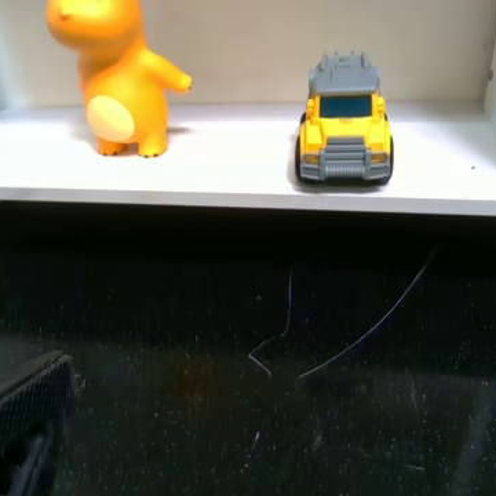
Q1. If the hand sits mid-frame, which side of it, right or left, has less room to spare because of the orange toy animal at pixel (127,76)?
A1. left

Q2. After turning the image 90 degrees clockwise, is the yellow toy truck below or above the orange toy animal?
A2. below

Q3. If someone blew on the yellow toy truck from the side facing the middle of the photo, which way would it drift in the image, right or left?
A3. right

